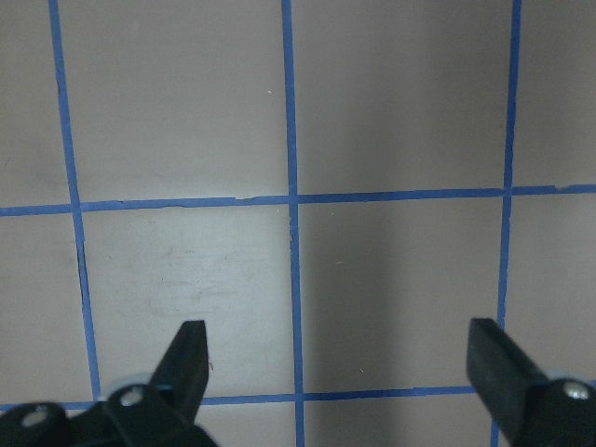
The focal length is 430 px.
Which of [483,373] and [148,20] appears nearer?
[483,373]

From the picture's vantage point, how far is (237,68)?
46.8cm

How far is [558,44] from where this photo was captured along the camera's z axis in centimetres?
47.5

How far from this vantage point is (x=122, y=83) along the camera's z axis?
18.38 inches

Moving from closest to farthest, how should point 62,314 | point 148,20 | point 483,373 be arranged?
1. point 483,373
2. point 148,20
3. point 62,314

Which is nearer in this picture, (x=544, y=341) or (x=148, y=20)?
(x=148, y=20)

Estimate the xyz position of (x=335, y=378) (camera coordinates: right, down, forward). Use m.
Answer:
(0.041, 0.179, 0.505)

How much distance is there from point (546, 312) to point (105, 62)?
1.867 ft

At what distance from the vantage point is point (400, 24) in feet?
1.536

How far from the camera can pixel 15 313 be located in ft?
1.607

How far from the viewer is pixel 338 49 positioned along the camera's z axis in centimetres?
46.9

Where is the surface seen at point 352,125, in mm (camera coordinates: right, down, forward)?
(57, -111, 477)

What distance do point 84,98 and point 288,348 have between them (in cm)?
35.8

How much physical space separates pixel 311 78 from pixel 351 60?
4.8cm

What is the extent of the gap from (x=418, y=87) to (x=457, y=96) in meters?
0.045

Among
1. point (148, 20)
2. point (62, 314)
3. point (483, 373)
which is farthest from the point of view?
point (62, 314)

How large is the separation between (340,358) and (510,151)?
0.304m

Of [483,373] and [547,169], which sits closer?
[483,373]

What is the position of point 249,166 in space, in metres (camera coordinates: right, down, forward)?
(-0.057, -0.066, 0.479)

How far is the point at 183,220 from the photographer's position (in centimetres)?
48.4

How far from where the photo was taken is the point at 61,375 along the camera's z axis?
499 mm

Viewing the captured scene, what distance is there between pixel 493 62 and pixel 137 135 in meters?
0.399

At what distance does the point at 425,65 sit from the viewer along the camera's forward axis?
473mm
